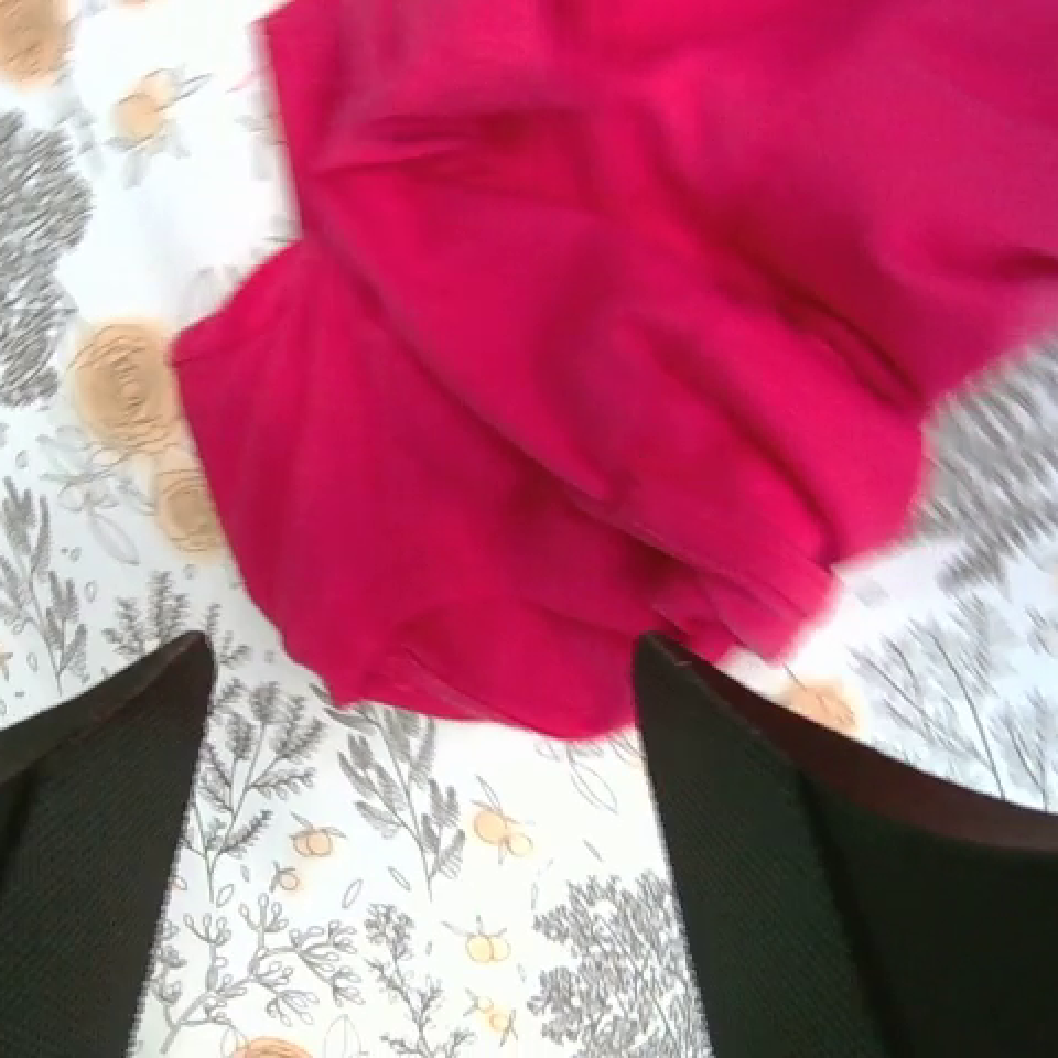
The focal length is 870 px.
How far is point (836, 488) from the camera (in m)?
0.186
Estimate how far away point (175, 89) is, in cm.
24.1
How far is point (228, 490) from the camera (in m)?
0.249
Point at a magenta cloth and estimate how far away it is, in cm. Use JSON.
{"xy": [631, 296], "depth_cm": 18.7}
